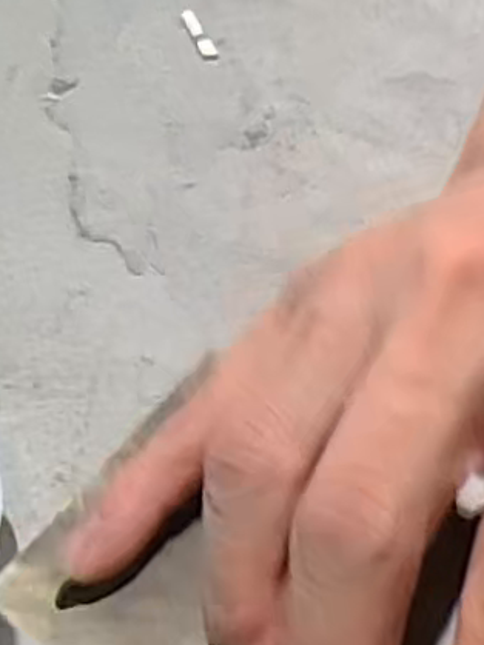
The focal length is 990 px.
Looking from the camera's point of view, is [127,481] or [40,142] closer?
[127,481]

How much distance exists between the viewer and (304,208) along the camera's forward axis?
672 mm

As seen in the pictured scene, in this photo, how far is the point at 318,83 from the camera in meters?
0.742

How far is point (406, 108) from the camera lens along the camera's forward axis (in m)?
0.732

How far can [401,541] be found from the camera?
145mm

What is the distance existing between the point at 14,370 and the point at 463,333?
442 millimetres

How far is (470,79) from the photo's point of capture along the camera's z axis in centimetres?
74.7

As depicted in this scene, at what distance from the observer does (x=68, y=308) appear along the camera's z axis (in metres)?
0.604

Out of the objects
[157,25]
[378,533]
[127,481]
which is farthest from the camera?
[157,25]

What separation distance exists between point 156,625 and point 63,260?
0.457m

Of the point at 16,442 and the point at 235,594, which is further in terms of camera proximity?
the point at 16,442

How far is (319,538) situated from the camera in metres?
0.148

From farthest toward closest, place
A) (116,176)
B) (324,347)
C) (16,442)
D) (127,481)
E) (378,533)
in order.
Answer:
(116,176)
(16,442)
(127,481)
(324,347)
(378,533)

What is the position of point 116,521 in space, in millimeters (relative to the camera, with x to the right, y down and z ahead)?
(-25, 40, 195)

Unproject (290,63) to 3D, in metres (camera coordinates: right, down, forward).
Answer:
(0.034, -0.185, 0.752)

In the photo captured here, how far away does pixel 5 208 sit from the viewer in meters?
0.651

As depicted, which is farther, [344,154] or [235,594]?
[344,154]

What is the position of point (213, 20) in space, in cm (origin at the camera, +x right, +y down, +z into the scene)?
(-2.3, -22.3, 77.5)

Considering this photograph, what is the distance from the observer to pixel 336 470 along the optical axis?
151 millimetres

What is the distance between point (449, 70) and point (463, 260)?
0.622 meters

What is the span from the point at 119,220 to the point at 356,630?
52.6 centimetres

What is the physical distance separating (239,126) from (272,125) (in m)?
0.023
